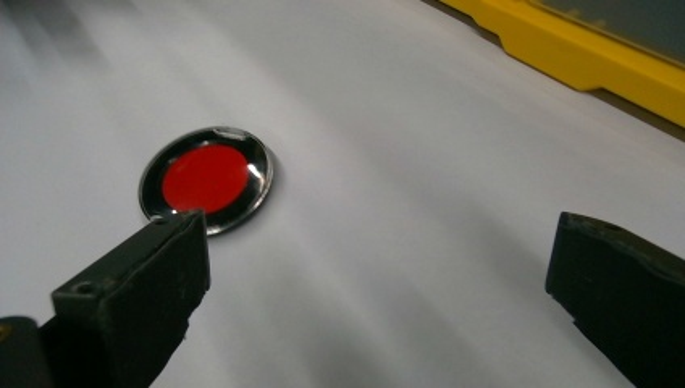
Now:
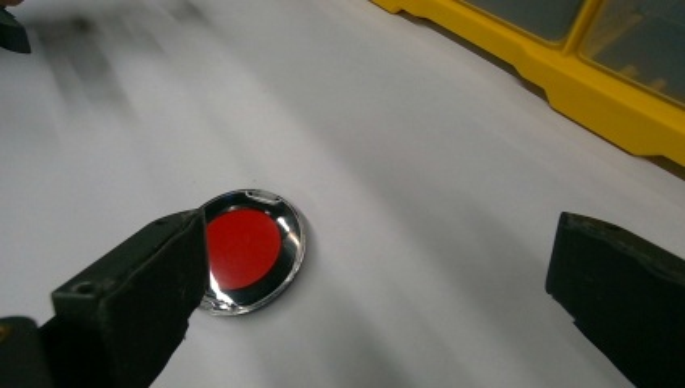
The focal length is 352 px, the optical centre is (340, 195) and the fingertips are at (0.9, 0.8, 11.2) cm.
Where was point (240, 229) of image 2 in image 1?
[208, 162]
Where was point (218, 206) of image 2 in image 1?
[188, 141]
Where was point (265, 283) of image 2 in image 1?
[233, 208]
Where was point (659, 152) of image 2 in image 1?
[600, 85]
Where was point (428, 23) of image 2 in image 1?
out of view
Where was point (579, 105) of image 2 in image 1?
[530, 48]
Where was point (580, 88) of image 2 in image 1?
[530, 29]
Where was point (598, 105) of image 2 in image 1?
[547, 46]
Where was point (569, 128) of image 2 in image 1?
[521, 70]
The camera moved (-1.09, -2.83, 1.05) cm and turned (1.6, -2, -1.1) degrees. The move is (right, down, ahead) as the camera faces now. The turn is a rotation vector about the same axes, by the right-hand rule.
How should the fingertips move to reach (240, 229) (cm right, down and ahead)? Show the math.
In image 1: (208, 162)
Lens distortion: small
Without the rotation = (208, 162) rotated by (-1.6, 2, 1.1) degrees = (223, 170)
Parallax in y = 170 - 229 = -59 px
Pixels from centre = 170 - 195 = -25 px
Depth = (focal length · move down - pixels from centre · move ahead) / parallax = (352 · (-2.83) - (-25) · 1.05) / (-59) = (-996.16 - (-26.25)) / (-59) = -969.91 / (-59) = 16.4 cm
Right of the camera = (x - centre x) · depth / focal length = (240 - 340) · 16.4 / 352 = -4.7 cm
Down from the camera = (y - centre y) · depth / focal length = (229 - 195) · 16.4 / 352 = 1.6 cm
From the fingertips = (right, down, depth) - fingertips = (-4.7, 1.6, 16.4) - (0.9, 0.8, 11.2) = (-5.6, 0.8, 5.2) cm
Between the fingers? no
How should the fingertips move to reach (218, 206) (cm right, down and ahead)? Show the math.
In image 1: (188, 141)
Lens distortion: small
Without the rotation = (188, 141) rotated by (-1.6, 2, 1.1) degrees = (204, 149)
Parallax in y = 149 - 206 = -57 px
Pixels from centre = 149 - 195 = -46 px
Depth = (focal length · move down - pixels from centre · move ahead) / parallax = (352 · (-2.83) - (-46) · 1.05) / (-57) = (-996.16 - (-48.3)) / (-57) = -947.86 / (-57) = 16.6 cm
Right of the camera = (x - centre x) · depth / focal length = (218 - 340) · 16.6 / 352 = -5.8 cm
Down from the camera = (y - centre y) · depth / focal length = (206 - 195) · 16.6 / 352 = 0.5 cm
From the fingertips = (right, down, depth) - fingertips = (-5.8, 0.5, 16.6) - (0.9, 0.8, 11.2) = (-6.7, -0.3, 5.4) cm
Between the fingers? no
